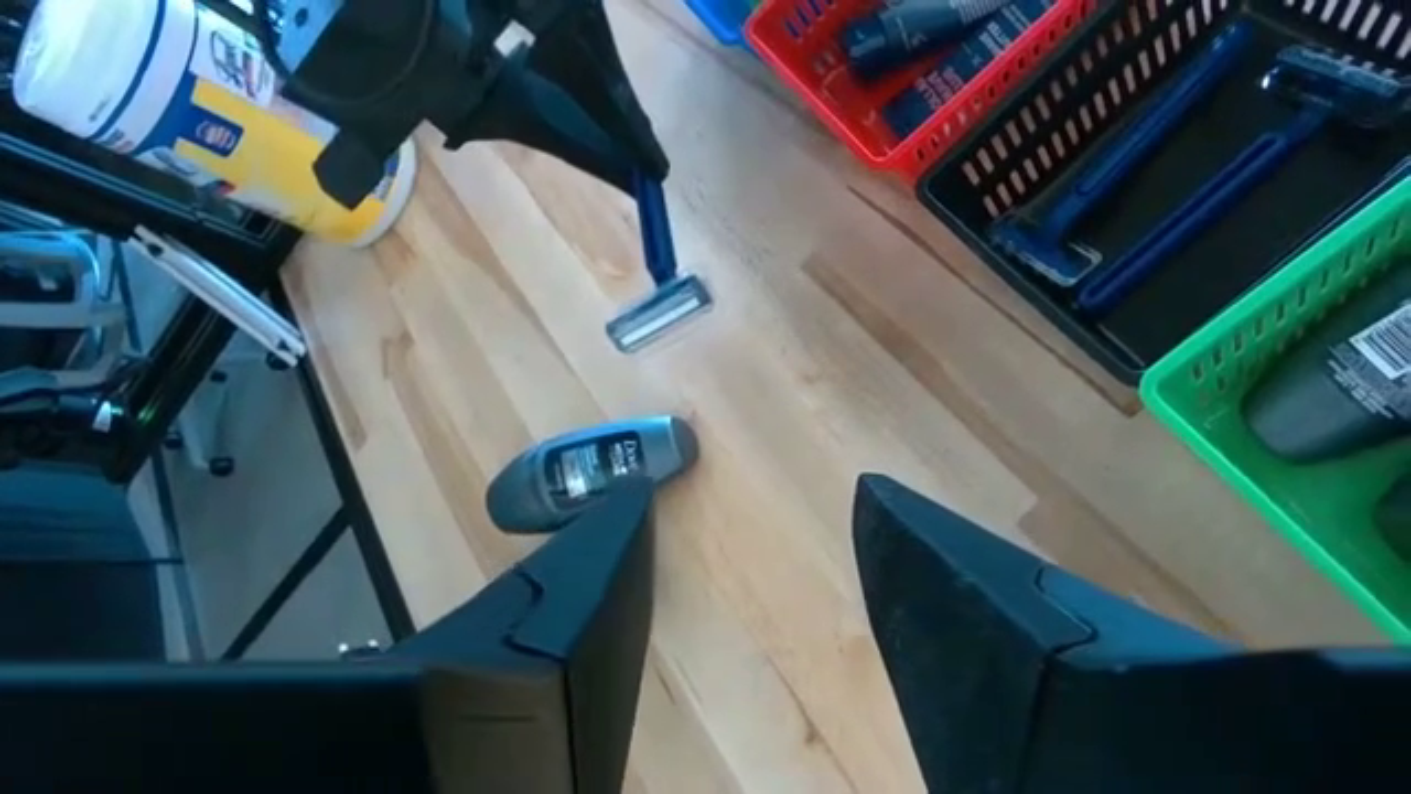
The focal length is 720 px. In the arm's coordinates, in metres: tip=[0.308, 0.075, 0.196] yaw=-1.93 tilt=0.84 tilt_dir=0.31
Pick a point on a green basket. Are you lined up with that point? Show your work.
Green basket: pixel (1315, 499)
Where the gripper would land, going straight down: (1041, 560)
Gap right in the picture ~ 0.084 m
Gap up in the picture ~ 0.017 m
Picture right, in the arm's axes = (cos(yaw), sin(yaw)) = (cos(-1.93), sin(-1.93)) = (-0.352, -0.936)
Picture up, in the arm's axes = (-sin(yaw), cos(yaw)) = (0.936, -0.352)
Move = gap right * picture right + gap up * picture up = 0.084 * (-0.352, -0.936) + 0.017 * (0.936, -0.352) = (-0.014, -0.085) m
Goal = tip + move = (0.308, 0.075) + (-0.014, -0.085) = (0.294, -0.010) m
Length of the move = sqrt((-0.014)**2 + (-0.085)**2) = 0.086 m
Lined up (within 0.02 m)? 0.086 >= 0.02, so no
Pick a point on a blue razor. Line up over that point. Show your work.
Blue razor: pixel (1030, 239)
Where the gripper would land, going straight down: (1041, 560)
Gap right in the picture ~ 0.013 m
Gap up in the picture ~ 0.125 m
Picture right, in the arm's axes = (cos(yaw), sin(yaw)) = (cos(-1.93), sin(-1.93)) = (-0.352, -0.936)
Picture up, in the arm's axes = (-sin(yaw), cos(yaw)) = (0.936, -0.352)
Move = gap right * picture right + gap up * picture up = 0.013 * (-0.352, -0.936) + 0.125 * (0.936, -0.352) = (0.112, -0.056) m
Goal = tip + move = (0.308, 0.075) + (0.112, -0.056) = (0.420, 0.019) m
Length of the move = sqrt(0.112**2 + (-0.056)**2) = 0.125 m
Lined up before the move (within 0.02 m)? 0.125 >= 0.02, so no
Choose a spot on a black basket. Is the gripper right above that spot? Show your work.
Black basket: pixel (1134, 45)
Where the gripper would land, going straight down: (1041, 560)
Gap right in the picture ~ 0.059 m
Gap up in the picture ~ 0.186 m
Picture right, in the arm's axes = (cos(yaw), sin(yaw)) = (cos(-1.93), sin(-1.93)) = (-0.352, -0.936)
Picture up, in the arm's axes = (-sin(yaw), cos(yaw)) = (0.936, -0.352)
Move = gap right * picture right + gap up * picture up = 0.059 * (-0.352, -0.936) + 0.186 * (0.936, -0.352) = (0.153, -0.121) m
Goal = tip + move = (0.308, 0.075) + (0.153, -0.121) = (0.461, -0.046) m
Length of the move = sqrt(0.153**2 + (-0.121)**2) = 0.195 m
Lined up (within 0.02 m)? 0.195 >= 0.02, so no
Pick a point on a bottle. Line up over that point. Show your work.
Bottle: pixel (1330, 404)
Where the gripper would land, going straight down: (1041, 560)
Gap right in the picture ~ 0.091 m
Gap up in the picture ~ 0.044 m
Picture right, in the arm's axes = (cos(yaw), sin(yaw)) = (cos(-1.93), sin(-1.93)) = (-0.352, -0.936)
Picture up, in the arm's axes = (-sin(yaw), cos(yaw)) = (0.936, -0.352)
Move = gap right * picture right + gap up * picture up = 0.091 * (-0.352, -0.936) + 0.044 * (0.936, -0.352) = (0.009, -0.101) m
Goal = tip + move = (0.308, 0.075) + (0.009, -0.101) = (0.317, -0.026) m
Length of the move = sqrt(0.009**2 + (-0.101)**2) = 0.101 m
Lined up before the move (within 0.02 m)? 0.101 >= 0.02, so no
